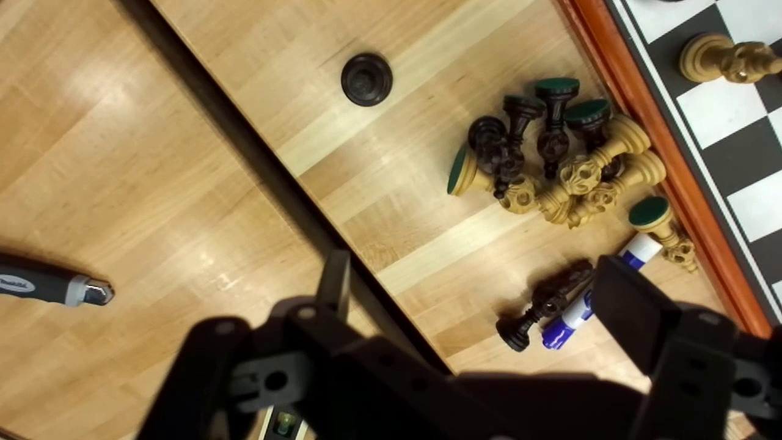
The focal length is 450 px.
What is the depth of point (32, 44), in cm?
34.2
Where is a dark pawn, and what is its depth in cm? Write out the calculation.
Pixel: (366, 80)
Endpoints: (366, 52), (366, 106)
Apparent span = 106 − 52 = 54 px
True span ≈ 3.6 cm
Distance from the camera = focal length × true span ÷ apparent span = 450 × 3.6 ÷ 54 = 30.0 cm
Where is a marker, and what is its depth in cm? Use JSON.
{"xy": [574, 315], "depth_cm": 35.4}
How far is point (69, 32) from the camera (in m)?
0.336
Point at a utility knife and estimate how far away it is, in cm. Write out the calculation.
Pixel: (55, 283)
Endpoints: (51, 302), (58, 266)
Apparent span = √((58 − 51)² + (302 − 266)²) = 37 px
True span ≈ 3.3 cm
Distance from the camera = focal length × true span ÷ apparent span = 450 × 3.3 ÷ 37 = 40.1 cm
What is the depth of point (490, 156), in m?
0.295
